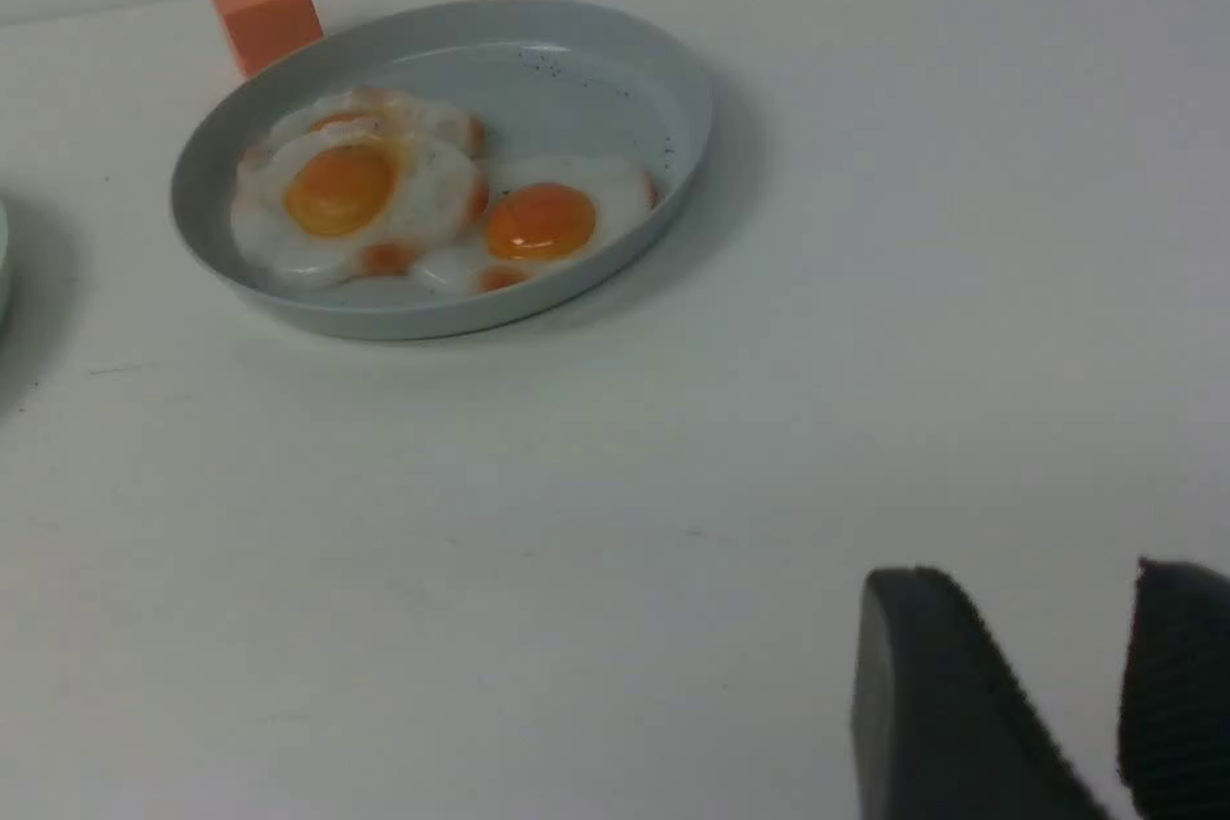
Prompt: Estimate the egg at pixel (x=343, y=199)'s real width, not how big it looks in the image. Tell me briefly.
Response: The estimated width of the egg at pixel (x=343, y=199) is 9.2 centimeters.

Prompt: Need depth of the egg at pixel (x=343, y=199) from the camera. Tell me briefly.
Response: The range from the camera to the egg at pixel (x=343, y=199) is 39.1 centimeters.

